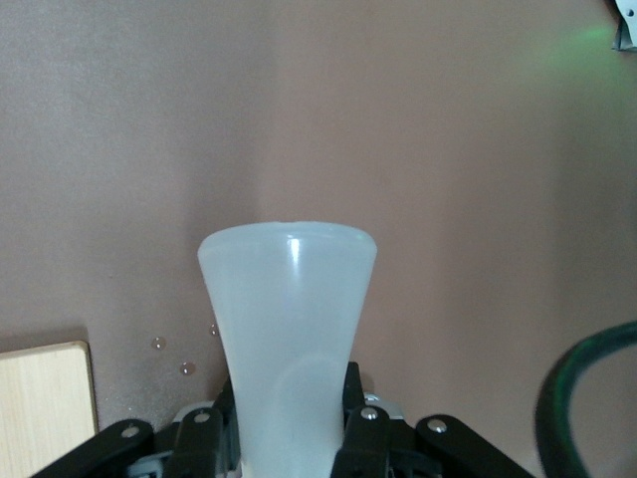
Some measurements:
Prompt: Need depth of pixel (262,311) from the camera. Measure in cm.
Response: 11.6 cm

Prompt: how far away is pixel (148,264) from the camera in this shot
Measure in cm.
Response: 28.3 cm

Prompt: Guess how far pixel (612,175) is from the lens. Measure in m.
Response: 0.518 m

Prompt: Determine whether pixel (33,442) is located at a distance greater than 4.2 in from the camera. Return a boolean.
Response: true

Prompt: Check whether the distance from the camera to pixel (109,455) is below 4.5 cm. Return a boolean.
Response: false

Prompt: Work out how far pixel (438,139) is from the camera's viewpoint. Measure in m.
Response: 0.382 m

